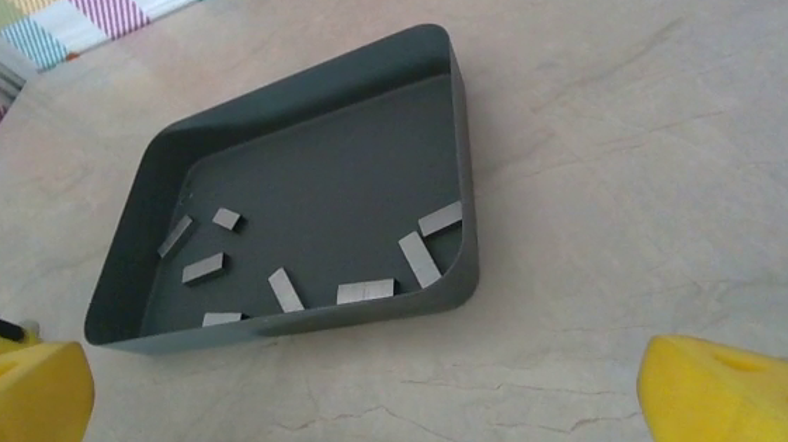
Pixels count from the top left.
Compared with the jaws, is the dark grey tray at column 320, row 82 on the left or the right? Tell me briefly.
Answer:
I'd say left.
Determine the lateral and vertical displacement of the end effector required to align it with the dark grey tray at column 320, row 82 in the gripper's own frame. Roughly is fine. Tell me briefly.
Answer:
You'd move 3 centimetres left and 5 centimetres down.
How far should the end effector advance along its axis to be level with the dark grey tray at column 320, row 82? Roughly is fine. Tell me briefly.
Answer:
I'd say 32 centimetres.
